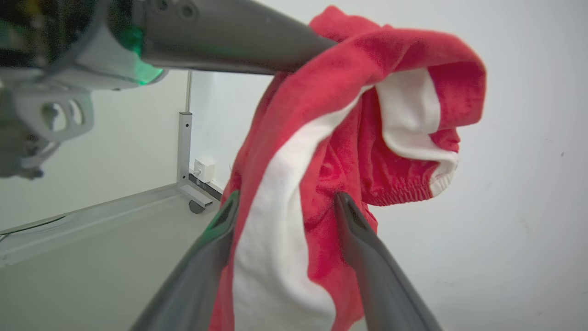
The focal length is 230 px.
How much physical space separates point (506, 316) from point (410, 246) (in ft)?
0.905

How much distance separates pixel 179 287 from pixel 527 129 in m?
0.639

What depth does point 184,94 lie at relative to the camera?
0.802 m

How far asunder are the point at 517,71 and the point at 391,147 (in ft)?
1.724

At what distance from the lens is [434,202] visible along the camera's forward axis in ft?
1.820

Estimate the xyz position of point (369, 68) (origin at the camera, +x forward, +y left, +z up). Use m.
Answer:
(0.087, -0.030, 0.046)

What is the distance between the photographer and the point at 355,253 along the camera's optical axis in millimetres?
81

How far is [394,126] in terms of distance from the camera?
118 millimetres

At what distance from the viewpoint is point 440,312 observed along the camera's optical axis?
609 millimetres

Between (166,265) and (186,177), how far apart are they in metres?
0.390

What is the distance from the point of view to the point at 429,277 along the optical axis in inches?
23.88

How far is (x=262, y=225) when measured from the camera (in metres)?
0.080

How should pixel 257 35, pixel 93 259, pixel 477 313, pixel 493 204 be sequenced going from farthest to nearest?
pixel 93 259 → pixel 477 313 → pixel 493 204 → pixel 257 35

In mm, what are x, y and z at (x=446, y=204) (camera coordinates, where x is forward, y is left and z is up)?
(542, -379, -52)

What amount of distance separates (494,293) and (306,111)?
2.392ft

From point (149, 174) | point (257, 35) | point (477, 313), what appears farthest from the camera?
point (149, 174)

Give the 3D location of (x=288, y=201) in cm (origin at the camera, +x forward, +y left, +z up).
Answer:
(7.9, 0.2, -0.6)

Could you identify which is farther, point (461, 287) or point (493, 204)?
point (461, 287)

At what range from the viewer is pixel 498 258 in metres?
0.506

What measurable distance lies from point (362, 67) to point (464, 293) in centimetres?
72.2

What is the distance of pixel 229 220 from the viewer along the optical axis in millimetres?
87

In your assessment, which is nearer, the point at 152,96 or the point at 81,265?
the point at 81,265
